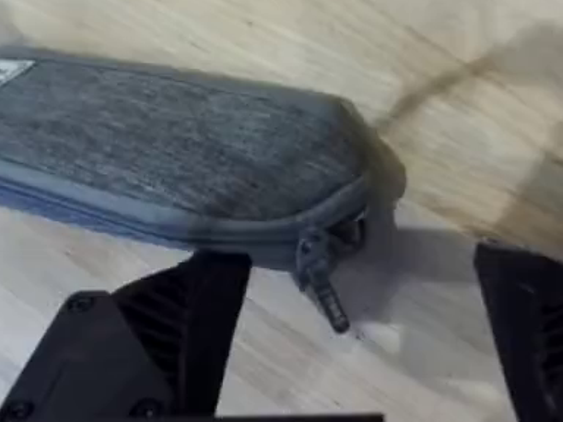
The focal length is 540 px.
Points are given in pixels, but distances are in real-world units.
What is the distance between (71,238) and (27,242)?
34 millimetres

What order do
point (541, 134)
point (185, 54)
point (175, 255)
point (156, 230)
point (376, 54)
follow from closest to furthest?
point (156, 230) < point (541, 134) < point (376, 54) < point (185, 54) < point (175, 255)

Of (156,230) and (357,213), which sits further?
(357,213)

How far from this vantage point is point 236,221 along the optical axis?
0.596 feet

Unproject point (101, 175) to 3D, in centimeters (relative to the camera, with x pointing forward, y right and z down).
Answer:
(19.0, -5.9, -1.2)

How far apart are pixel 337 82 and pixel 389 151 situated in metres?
0.04

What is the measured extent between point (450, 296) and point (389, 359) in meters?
0.05

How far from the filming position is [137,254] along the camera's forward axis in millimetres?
313

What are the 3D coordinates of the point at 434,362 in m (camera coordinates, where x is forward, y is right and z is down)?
(0.251, 0.074, 0.074)

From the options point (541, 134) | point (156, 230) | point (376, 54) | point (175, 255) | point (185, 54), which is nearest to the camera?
point (156, 230)

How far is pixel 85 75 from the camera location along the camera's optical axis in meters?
0.24

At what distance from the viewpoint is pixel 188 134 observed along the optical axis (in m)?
0.20

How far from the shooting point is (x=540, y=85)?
208mm

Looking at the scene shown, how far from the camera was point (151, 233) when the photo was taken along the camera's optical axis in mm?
186

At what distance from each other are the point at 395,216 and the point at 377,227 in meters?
0.01

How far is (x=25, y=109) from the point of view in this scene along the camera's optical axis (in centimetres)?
22.2

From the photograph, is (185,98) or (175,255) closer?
(185,98)

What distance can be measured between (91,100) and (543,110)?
7.11 inches

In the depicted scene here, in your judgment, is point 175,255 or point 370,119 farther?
point 175,255

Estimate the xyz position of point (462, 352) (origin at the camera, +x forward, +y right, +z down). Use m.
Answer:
(0.244, 0.086, 0.067)

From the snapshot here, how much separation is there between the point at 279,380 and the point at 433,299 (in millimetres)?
99

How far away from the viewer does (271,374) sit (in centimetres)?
29.2

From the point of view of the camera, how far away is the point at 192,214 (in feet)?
0.59
